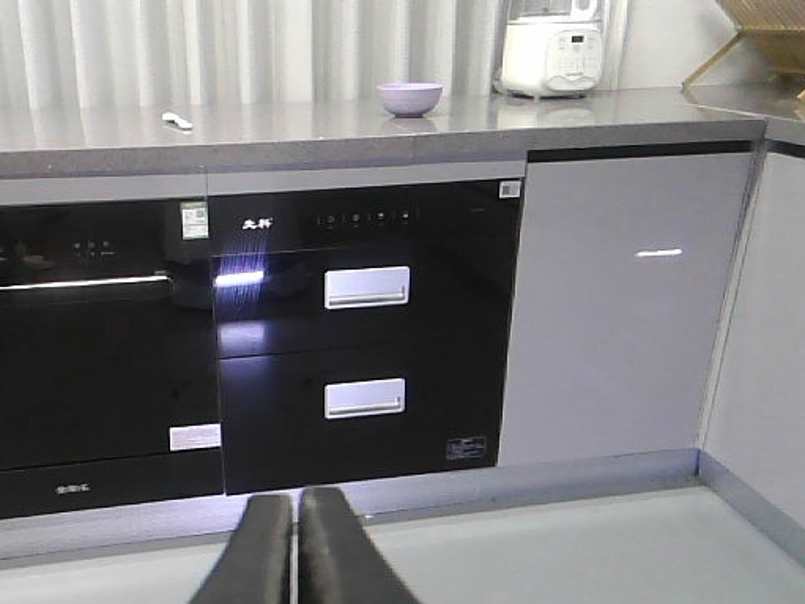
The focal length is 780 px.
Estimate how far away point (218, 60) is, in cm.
189.5
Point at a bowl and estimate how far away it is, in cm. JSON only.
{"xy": [404, 98], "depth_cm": 153.3}
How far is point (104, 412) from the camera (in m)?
1.470
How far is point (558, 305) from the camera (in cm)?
154.6
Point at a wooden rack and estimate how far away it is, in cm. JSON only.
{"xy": [785, 54], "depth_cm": 189.6}
